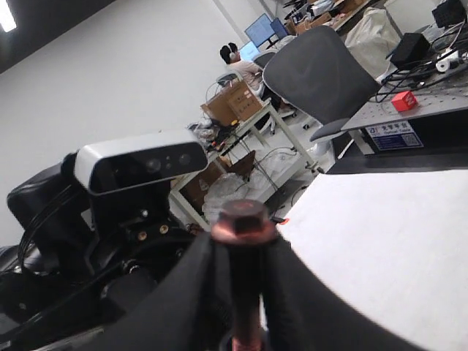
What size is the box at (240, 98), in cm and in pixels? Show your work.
Real span: about 23.1 cm
Endpoints: (232, 87), (252, 114)
Span in the image = sqrt((252 - 232)^2 + (114 - 87)^2) = 34 px
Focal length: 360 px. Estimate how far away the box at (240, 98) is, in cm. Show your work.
Depth = focal length * real span / span in the image = 360 * 23.1 / 34 = 244.6 cm
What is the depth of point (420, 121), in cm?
69.5
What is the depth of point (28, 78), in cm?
354.9
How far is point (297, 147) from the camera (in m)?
2.742
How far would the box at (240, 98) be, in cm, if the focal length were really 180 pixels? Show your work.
Depth = focal length * real span / span in the image = 180 * 23.1 / 34 = 122.3 cm
